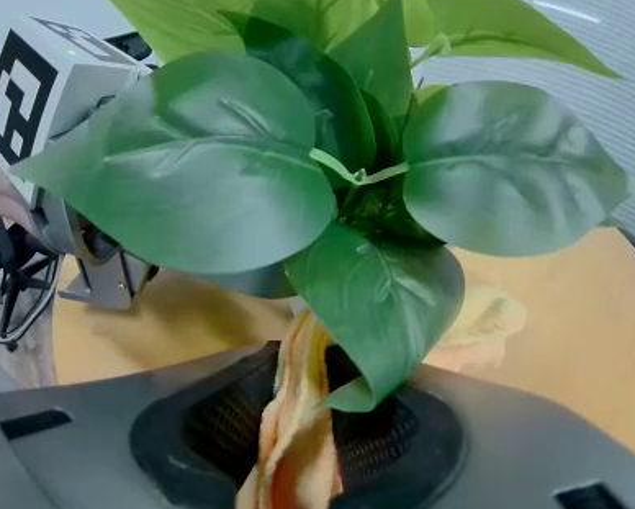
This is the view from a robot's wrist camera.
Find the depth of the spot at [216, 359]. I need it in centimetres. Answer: About 9.0 centimetres.
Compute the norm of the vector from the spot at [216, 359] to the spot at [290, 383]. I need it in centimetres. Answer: Estimated: 3.5 centimetres.
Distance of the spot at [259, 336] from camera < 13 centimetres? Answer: nope
